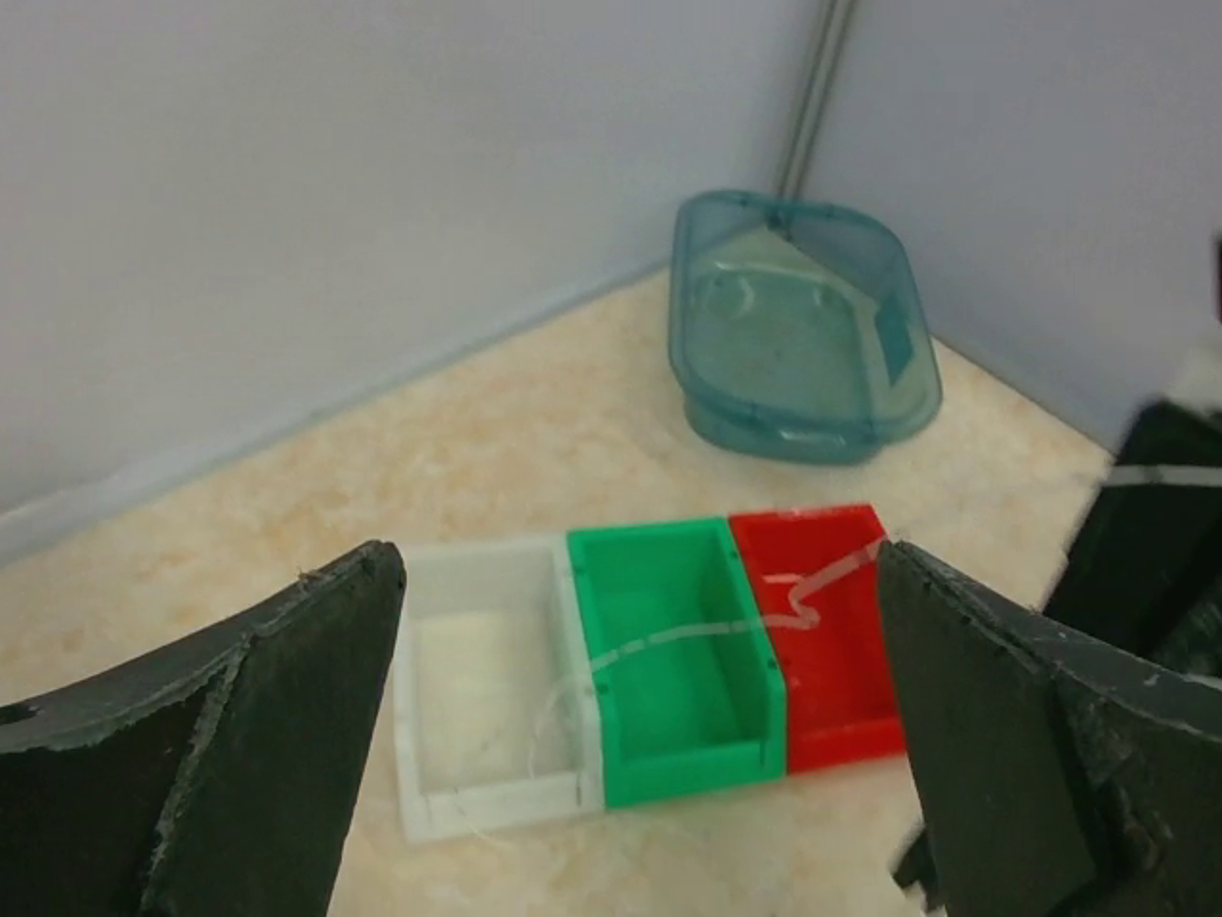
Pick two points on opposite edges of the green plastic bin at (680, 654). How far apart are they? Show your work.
Actual size ≈ 18.3 cm
Opposite edges: (663, 523), (702, 792)
Apparent size = √((702 − 663)² + (792 − 523)²) = 272 px
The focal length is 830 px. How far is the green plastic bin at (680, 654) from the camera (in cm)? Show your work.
Depth = focal length × actual size / apparent size = 830 × 18.3 / 272 = 55.8 cm
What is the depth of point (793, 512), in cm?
62.8
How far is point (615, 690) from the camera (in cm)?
59.2
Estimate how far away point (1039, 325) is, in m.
0.91
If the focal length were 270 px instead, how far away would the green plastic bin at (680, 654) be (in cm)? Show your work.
Depth = focal length × actual size / apparent size = 270 × 18.3 / 272 = 18.2 cm
